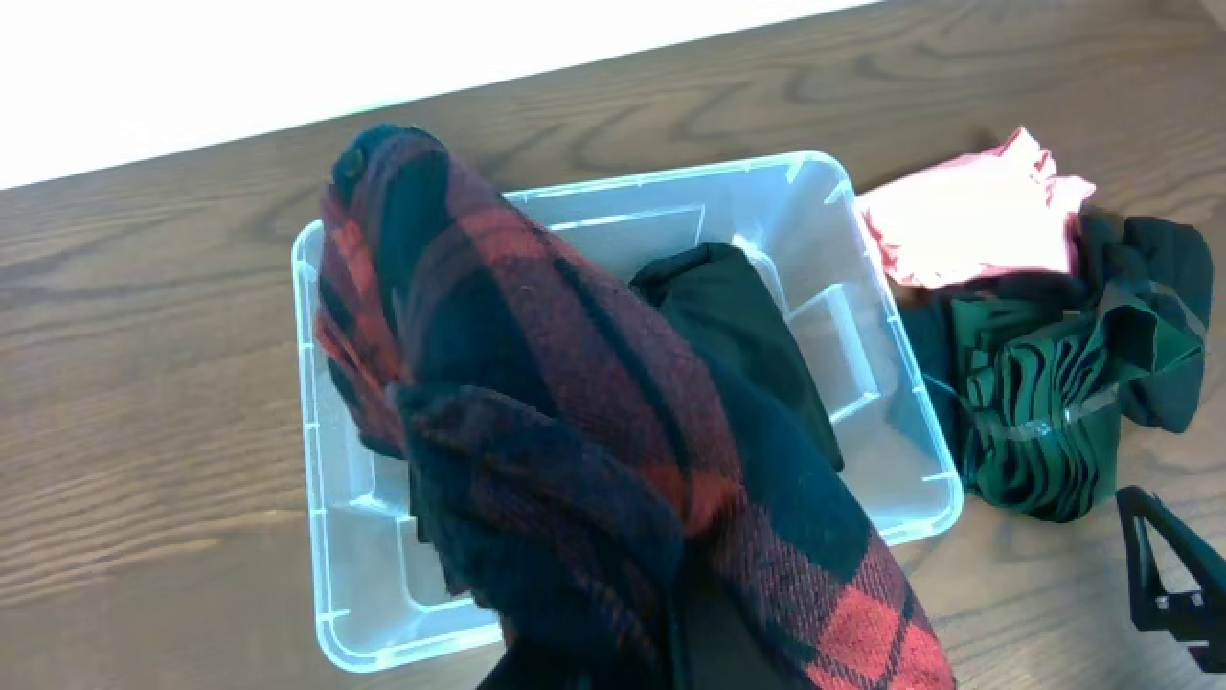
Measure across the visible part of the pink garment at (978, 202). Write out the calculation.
True size ≈ 12.1 cm
Endpoints: (959, 157), (1008, 273)
Apparent size = sqrt((1008 - 959)^2 + (273 - 157)^2) = 126 px
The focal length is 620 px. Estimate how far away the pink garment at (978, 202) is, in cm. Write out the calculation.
Depth = focal length * true size / apparent size = 620 * 12.1 / 126 = 59.5 cm
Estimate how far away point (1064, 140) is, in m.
0.65
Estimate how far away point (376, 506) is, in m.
0.41
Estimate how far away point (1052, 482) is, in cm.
46.5
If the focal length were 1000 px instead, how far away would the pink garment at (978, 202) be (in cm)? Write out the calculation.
Depth = focal length * true size / apparent size = 1000 * 12.1 / 126 = 96.0 cm
